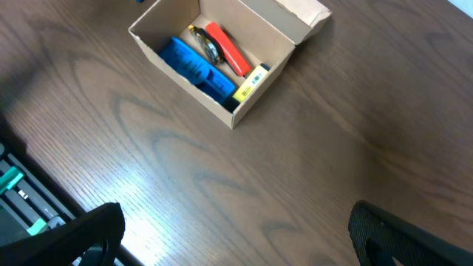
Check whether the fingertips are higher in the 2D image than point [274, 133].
no
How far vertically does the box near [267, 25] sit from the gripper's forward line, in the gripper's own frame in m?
up: 0.068
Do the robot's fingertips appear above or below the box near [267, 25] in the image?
below
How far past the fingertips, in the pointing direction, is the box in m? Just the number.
0.298
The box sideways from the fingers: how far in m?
right: 0.044
